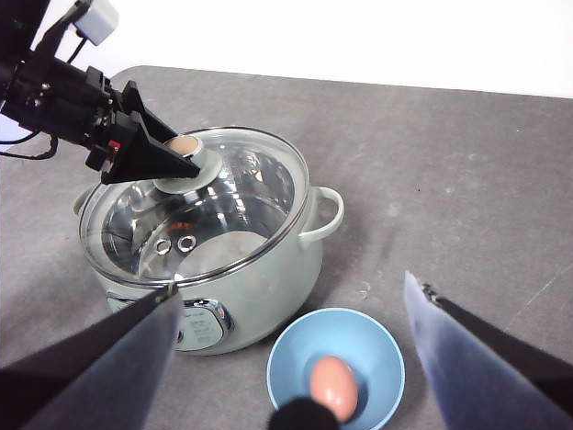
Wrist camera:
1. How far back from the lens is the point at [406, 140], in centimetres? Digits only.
66.2
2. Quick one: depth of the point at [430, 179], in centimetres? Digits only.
59.0
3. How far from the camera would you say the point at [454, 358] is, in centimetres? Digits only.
10.2
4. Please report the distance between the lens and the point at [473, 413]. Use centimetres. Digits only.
9.5
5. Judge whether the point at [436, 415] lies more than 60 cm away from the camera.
No.
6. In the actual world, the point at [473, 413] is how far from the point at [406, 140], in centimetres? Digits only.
61.0
